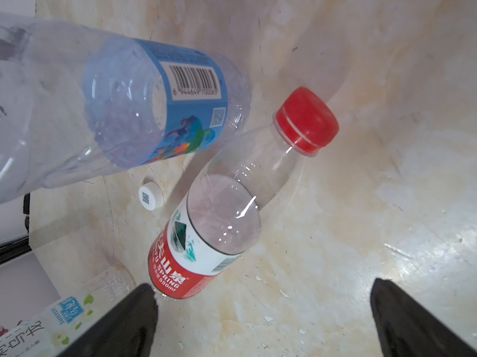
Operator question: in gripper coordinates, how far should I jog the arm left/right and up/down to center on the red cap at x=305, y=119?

1.9 cm right, 5.6 cm up

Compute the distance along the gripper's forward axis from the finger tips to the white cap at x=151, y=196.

about 15.4 cm

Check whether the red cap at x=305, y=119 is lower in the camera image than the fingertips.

no

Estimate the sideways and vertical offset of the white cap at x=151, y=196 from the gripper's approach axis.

13.1 cm left, 5.9 cm down

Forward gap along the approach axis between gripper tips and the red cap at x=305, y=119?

about 4.9 cm

